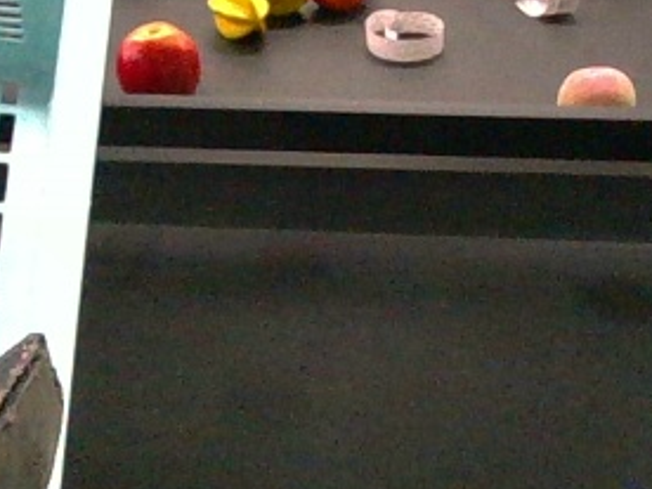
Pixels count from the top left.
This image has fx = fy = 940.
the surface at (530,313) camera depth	0.754 m.
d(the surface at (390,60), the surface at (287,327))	0.484 m.
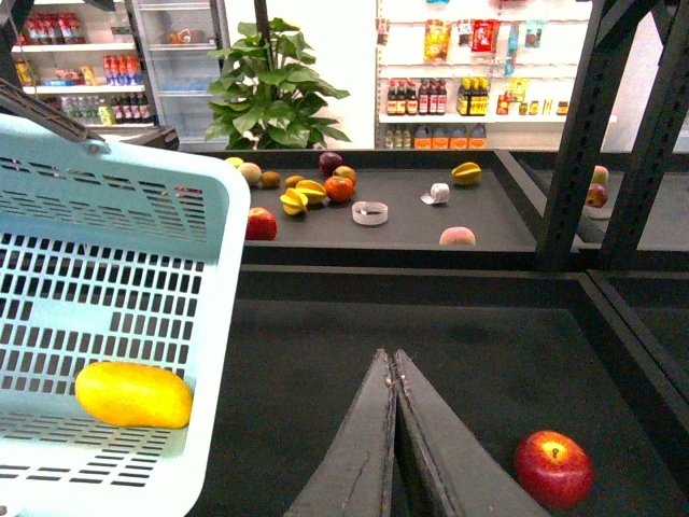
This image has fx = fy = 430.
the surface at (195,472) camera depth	0.314 m.
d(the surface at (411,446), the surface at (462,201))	1.226 m.
